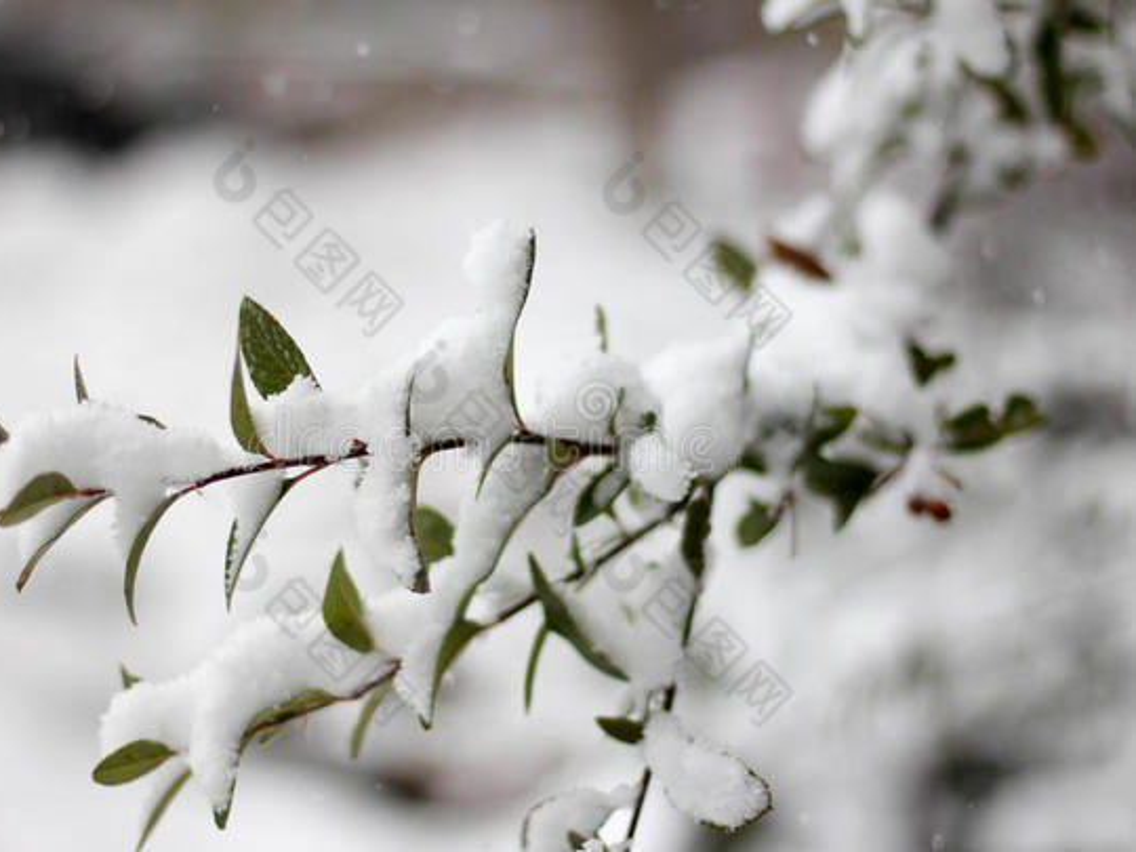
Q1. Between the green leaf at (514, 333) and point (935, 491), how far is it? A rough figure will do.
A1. 20 centimetres

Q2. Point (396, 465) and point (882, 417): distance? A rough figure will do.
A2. 20 centimetres

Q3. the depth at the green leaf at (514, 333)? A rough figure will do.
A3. 37 centimetres

